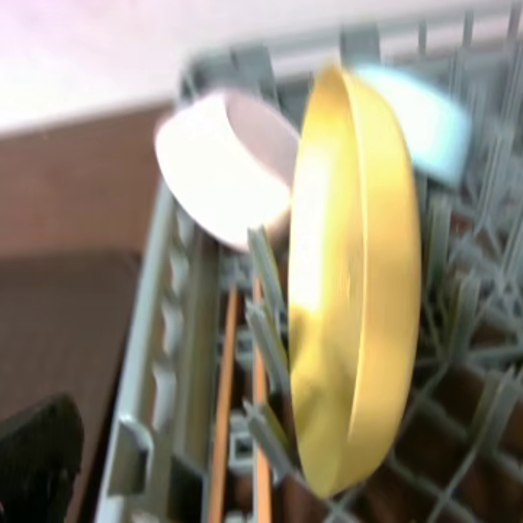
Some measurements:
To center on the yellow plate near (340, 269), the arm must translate right.
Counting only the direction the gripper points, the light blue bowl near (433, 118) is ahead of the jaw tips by 23.4 centimeters.
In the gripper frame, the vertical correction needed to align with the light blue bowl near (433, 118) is 2.9 centimeters up.
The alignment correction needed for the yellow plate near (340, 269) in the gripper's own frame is 1.9 centimeters right and 4.4 centimeters down.
